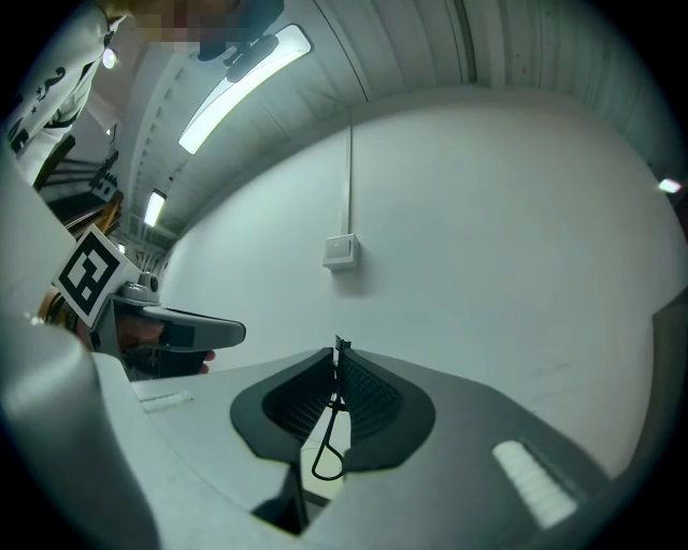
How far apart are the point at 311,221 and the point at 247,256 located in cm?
35.8

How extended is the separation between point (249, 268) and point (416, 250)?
632 mm

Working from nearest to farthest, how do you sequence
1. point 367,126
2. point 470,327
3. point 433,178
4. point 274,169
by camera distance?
1. point 470,327
2. point 433,178
3. point 367,126
4. point 274,169

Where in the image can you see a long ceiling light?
(242, 76)

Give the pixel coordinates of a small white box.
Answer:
(342, 250)

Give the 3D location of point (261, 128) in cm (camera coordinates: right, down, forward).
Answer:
(-64.8, -116.5, 99.1)

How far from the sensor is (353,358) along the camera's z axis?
9.0 cm

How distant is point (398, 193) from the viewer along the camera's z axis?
440mm

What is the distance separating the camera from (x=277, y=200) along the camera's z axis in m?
0.734

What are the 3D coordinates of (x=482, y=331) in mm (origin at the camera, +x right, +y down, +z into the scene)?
(276, 119, 247)

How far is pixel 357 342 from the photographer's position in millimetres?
351

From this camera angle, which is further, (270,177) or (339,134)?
(270,177)

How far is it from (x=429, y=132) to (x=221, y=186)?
2099mm

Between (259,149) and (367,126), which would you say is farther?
(259,149)

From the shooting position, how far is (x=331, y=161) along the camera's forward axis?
0.658 metres

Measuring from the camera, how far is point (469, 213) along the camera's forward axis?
33.1 centimetres

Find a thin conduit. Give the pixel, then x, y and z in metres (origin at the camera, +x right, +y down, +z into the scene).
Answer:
(347,191), at (0.023, -0.273, 0.528)

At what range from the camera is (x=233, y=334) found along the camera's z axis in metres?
0.140

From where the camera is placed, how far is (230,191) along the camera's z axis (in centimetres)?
125.2

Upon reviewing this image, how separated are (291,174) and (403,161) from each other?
58.3 centimetres
